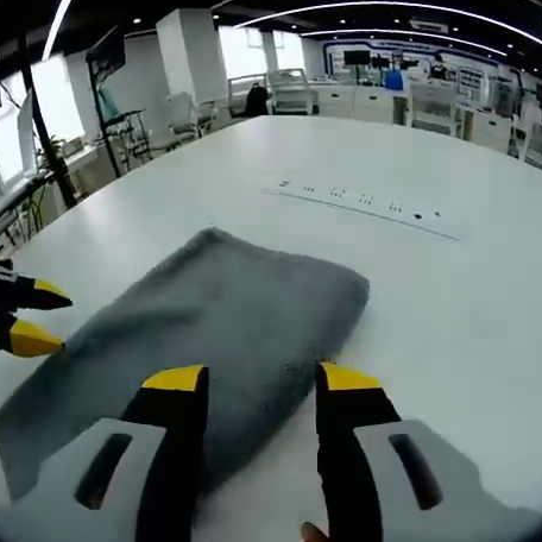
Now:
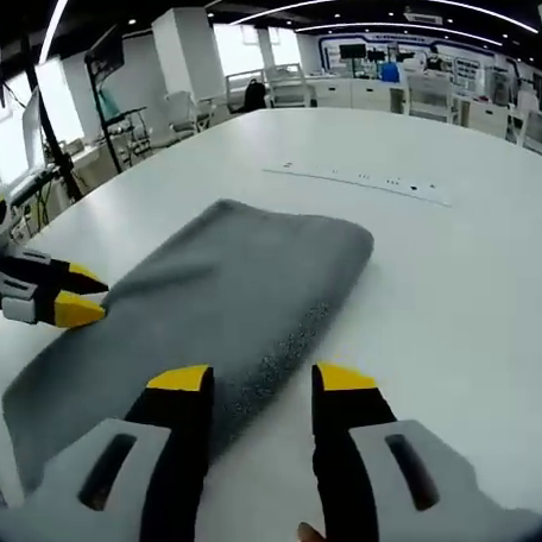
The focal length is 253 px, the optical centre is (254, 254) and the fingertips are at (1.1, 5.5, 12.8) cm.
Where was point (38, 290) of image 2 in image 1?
out of view
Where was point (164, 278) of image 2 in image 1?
[145, 316]
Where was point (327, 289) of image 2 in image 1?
[320, 342]
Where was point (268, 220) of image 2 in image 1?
[258, 259]
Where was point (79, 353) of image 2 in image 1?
[66, 379]
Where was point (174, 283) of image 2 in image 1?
[156, 322]
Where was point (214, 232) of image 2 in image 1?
[201, 267]
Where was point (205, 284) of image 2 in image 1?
[190, 328]
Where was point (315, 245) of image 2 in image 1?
[307, 293]
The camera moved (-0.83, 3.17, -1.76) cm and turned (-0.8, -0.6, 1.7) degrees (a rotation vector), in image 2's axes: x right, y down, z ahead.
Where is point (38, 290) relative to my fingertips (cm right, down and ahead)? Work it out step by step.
In image 1: out of view, so can't triangulate
Estimated depth ≈ 15.1 cm
Right of the camera ≈ -17.9 cm
Down from the camera ≈ 3.0 cm
From the fingertips = (right, down, depth) - fingertips = (-17.9, 3.0, 15.1) - (1.1, 5.5, 12.8) = (-19.0, -2.5, 2.3) cm
Would the fingertips close on that exact spot? no
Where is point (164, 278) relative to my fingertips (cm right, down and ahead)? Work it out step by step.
In image 1: (145, 316)
Lens distortion: too large to triangulate
Estimated depth ≈ 19.9 cm
Right of the camera ≈ -7.4 cm
Down from the camera ≈ 2.0 cm
From the fingertips = (right, down, depth) - fingertips = (-7.4, 2.0, 19.9) - (1.1, 5.5, 12.8) = (-8.5, -3.5, 7.1) cm
Would the fingertips close on that exact spot? no
